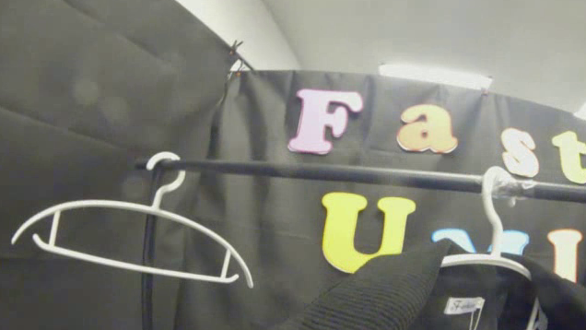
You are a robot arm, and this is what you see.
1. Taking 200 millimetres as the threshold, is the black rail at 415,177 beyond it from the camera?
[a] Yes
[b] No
a
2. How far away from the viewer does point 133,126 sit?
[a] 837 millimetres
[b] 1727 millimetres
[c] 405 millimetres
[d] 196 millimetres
a
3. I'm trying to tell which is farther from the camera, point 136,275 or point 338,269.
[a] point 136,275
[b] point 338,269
b
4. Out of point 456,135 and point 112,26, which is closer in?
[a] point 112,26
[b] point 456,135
a
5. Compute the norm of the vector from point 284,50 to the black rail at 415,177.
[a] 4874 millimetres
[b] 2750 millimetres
b
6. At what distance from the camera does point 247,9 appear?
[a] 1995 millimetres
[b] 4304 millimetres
a
